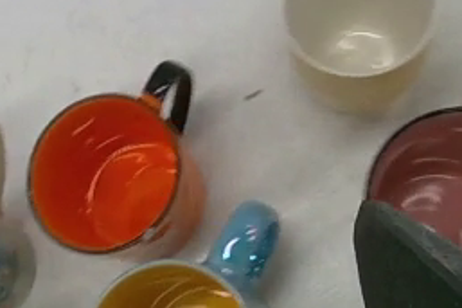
Q1. If the gripper is at the image centre, which way, left or right, must it move in the image to reach the orange mug?
A1. left

Q2. Moving the orange mug the greatest distance sideways to touch a side border, which border, right or left, would it touch?
A2. right

